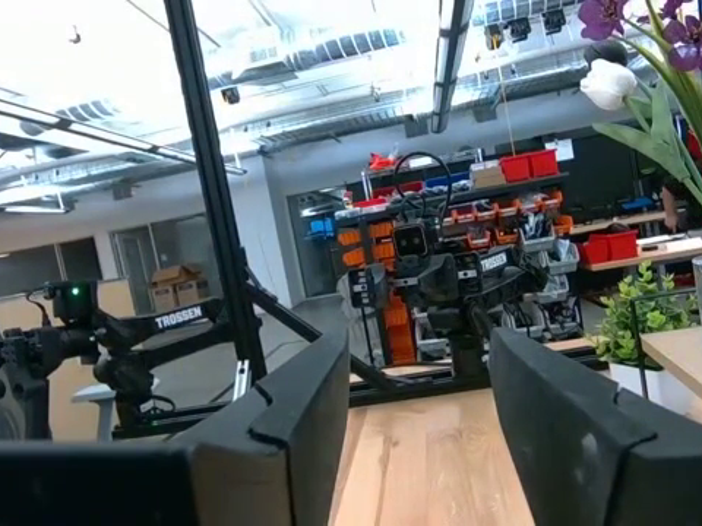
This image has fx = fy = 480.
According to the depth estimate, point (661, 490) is 0.05 m from the camera.
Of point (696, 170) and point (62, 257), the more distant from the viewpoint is point (62, 257).
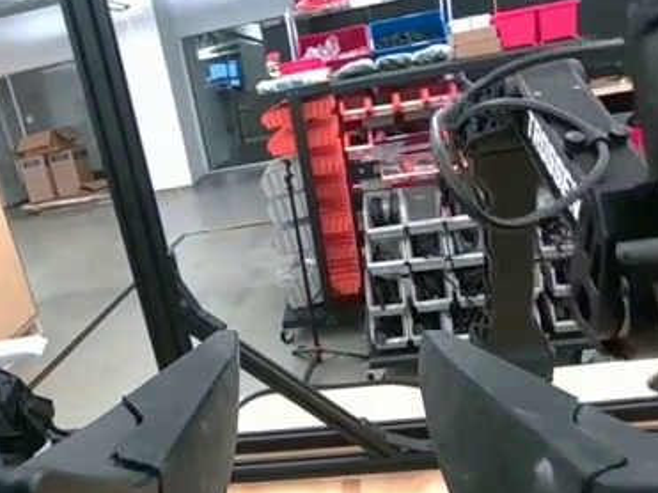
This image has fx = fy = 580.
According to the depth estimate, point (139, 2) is 4.95 m from the camera.
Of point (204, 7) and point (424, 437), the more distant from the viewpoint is point (204, 7).
